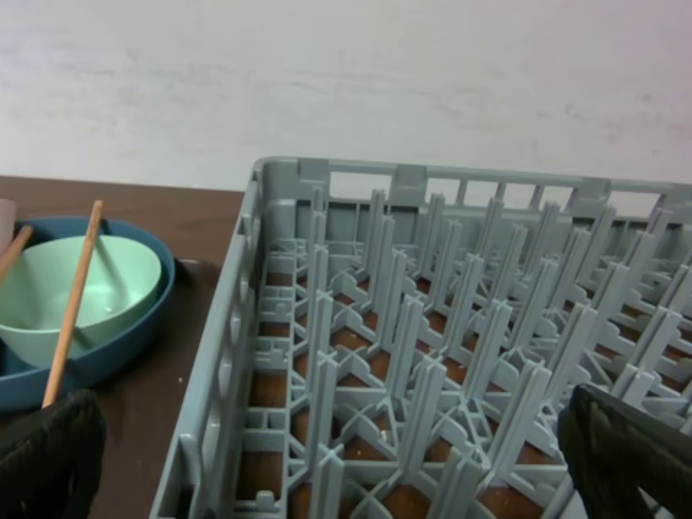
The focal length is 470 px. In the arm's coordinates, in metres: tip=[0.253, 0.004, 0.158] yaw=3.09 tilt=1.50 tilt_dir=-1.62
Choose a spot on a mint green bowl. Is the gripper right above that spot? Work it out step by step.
Mint green bowl: at (22, 315)
Where the gripper would land: below the picture
Error right in the picture: about -0.219 m
Error up in the picture: about 0.212 m
Picture right, in the arm's axes = (cos(yaw), sin(yaw)) = (cos(3.09), sin(3.09)) = (-0.999, 0.052)
Picture up, in the arm's axes = (-sin(yaw), cos(yaw)) = (-0.052, -0.999)
Move = error right * picture right + error up * picture up = -0.219 * (-0.999, 0.052) + 0.212 * (-0.052, -0.999) = (0.208, -0.223) m
Goal = tip + move = (0.253, 0.004) + (0.208, -0.223) = (0.461, -0.219) m
Distance to move = sqrt(0.208^2 + (-0.223)^2) = 0.305 m
Lined up (within 0.02 m)? 0.305 >= 0.02, so no
